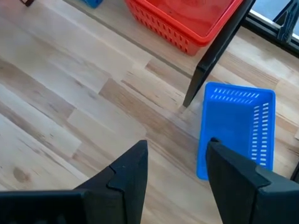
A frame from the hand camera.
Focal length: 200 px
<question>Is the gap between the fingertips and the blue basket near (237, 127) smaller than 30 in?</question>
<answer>yes</answer>
